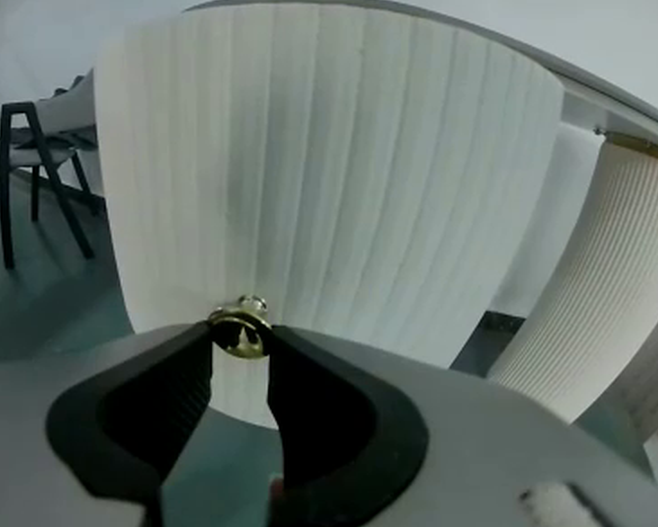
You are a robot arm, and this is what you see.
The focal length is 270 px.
**Tell me the distance from the viewpoint to the small brass knob seen at column 241, row 326. Answer in centimeters. Return JSON.**
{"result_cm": 10.6}

**How far is the surface at column 288, row 209 from me, looking through this camera, in centimeters? Return JSON.**
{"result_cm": 10.2}

**Let me check the distance from the surface at column 382, row 301 to the small brass knob seen at column 241, row 326. Answer in centimeters. Return JSON.**
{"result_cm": 6.2}

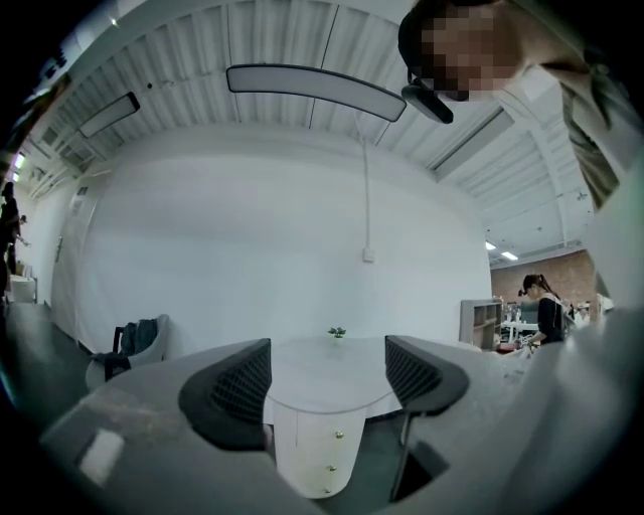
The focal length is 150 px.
**Tell me the distance from the viewpoint to the surface at column 287, row 310. Answer in centimeters. Return JSON.**
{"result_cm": 87.1}

**How far is the surface at column 373, row 147 from me, looking through this camera, in centimeters? Return JSON.**
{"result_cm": 132.0}

**Let me check the distance from the surface at column 406, row 214 to the surface at column 287, row 310. Answer in centimeters. Return JSON.**
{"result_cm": 122.7}

